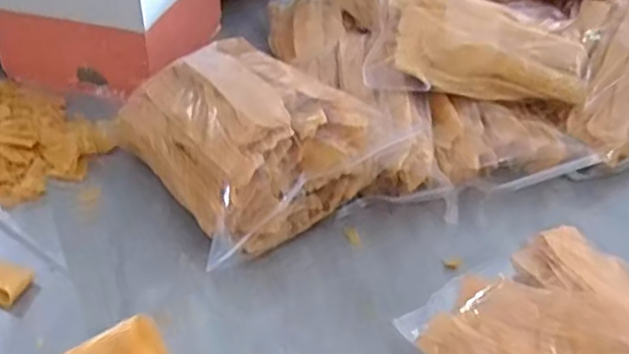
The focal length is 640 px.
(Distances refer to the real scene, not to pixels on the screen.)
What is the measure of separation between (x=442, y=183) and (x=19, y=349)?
703 mm

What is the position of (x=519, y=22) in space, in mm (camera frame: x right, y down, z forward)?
(377, -285, 1226)

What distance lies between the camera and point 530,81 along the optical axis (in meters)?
1.183

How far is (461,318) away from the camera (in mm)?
782

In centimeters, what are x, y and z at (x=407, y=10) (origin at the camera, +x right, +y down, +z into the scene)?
(16.6, -29.8, 117.7)

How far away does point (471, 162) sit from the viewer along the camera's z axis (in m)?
1.150

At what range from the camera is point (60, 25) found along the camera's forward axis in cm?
131.1

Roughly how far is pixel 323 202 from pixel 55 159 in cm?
51.3

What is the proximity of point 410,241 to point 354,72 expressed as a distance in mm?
339

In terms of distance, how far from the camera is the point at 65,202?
3.660 ft

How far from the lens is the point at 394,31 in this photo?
1.180 m

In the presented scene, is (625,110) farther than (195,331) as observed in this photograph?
Yes

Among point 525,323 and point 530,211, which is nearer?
point 525,323

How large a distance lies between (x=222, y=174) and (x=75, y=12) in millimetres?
575

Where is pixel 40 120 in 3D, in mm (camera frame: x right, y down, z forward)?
(-541, -112, 1231)

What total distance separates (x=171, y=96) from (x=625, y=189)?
0.870m

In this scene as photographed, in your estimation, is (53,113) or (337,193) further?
(53,113)

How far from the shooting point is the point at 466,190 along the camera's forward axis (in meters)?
1.153

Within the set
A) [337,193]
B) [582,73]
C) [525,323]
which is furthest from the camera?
[582,73]

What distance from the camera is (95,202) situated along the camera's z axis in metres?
1.122

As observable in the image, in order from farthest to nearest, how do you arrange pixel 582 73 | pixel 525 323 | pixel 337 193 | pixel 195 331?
pixel 582 73 > pixel 337 193 > pixel 195 331 > pixel 525 323

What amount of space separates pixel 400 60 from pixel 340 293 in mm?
435

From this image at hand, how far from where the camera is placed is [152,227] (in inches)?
42.80
